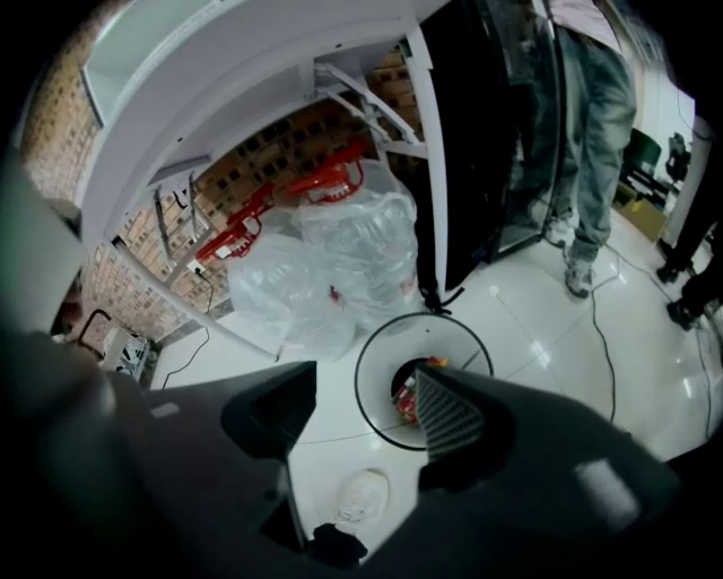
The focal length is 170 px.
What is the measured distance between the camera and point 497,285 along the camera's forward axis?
55.5cm

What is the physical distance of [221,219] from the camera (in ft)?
2.144

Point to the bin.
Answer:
(373,363)

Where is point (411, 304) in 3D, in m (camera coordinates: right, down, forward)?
(0.141, 0.061, 0.482)

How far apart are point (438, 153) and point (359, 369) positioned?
0.423m

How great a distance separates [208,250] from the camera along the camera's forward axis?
0.242 m

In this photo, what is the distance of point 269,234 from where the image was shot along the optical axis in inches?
14.89

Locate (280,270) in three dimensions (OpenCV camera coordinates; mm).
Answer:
(-183, -28, 356)

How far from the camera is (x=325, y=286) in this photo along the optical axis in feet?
1.471

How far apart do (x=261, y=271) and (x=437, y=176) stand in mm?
409

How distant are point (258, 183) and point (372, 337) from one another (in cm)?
76.3

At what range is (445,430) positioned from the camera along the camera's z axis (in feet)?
0.201

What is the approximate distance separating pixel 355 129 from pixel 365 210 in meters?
0.557

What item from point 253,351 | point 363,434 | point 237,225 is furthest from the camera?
point 253,351

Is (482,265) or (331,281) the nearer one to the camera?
(331,281)

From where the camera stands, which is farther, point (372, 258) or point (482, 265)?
point (482, 265)

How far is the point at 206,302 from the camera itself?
94.0 centimetres

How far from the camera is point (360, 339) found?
60.0 centimetres
